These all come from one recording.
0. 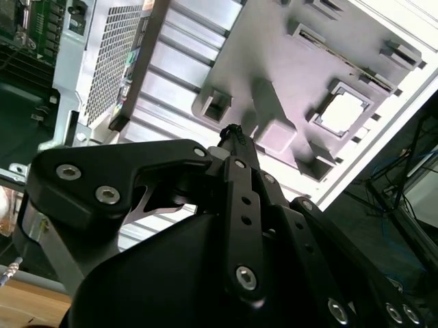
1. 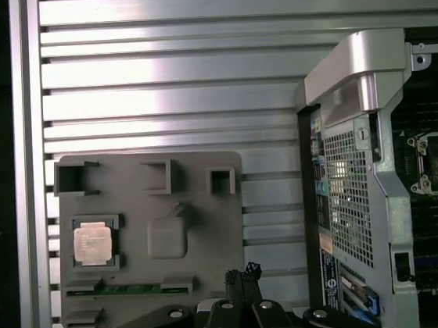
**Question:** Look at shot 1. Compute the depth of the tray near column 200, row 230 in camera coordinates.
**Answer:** About 14.7 in

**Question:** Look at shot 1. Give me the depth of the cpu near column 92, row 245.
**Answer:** About 14.0 in

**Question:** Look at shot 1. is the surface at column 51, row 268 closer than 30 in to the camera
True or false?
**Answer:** True

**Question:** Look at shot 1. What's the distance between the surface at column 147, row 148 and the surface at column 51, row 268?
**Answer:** About 7.4 in

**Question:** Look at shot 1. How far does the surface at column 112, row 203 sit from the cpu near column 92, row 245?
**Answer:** About 2.0 in

